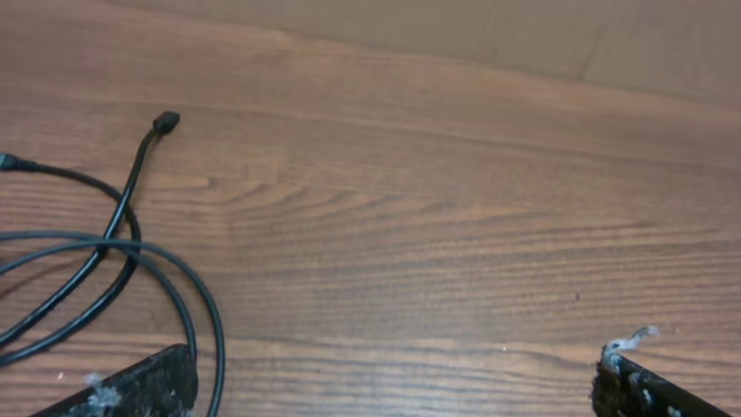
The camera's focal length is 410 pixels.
The smaller dark connector at x=168, y=119 sits 31 cm from the camera.
In the wrist camera image, the vertical offset of the smaller dark connector at x=168, y=119 from the gripper's pointing line is 1 cm up.
The lateral shift required before the jaws line up with the smaller dark connector at x=168, y=119 is 18 cm left.
